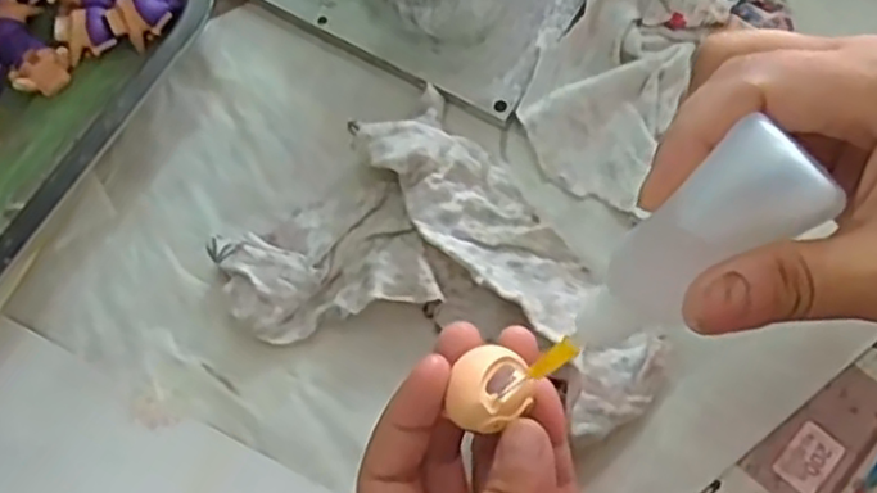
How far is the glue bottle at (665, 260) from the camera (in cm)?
23.7
